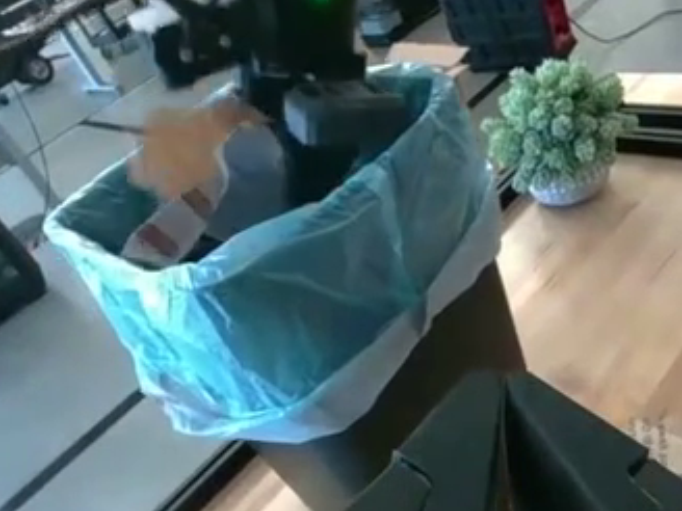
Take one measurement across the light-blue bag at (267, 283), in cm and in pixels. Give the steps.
True span ≈ 20.5 cm
Edge pixels: (119, 337), (496, 200)
Span in pixels = √((496 - 119)² + (337 - 200)²) = 401 px
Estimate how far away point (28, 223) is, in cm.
335.3
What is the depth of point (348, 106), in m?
0.31
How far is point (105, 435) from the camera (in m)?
2.03
